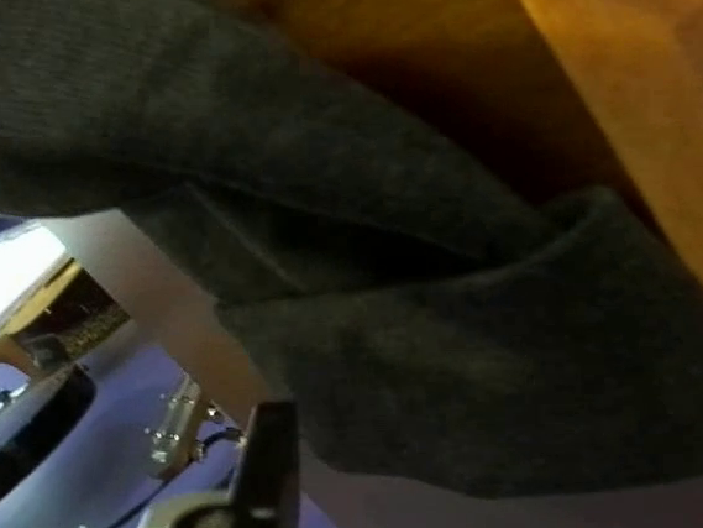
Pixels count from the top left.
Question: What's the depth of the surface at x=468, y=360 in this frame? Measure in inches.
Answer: 7.9

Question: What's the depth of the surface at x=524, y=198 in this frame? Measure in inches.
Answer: 8.0

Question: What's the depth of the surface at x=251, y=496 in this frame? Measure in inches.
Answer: 4.8

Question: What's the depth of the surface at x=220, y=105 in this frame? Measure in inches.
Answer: 7.5

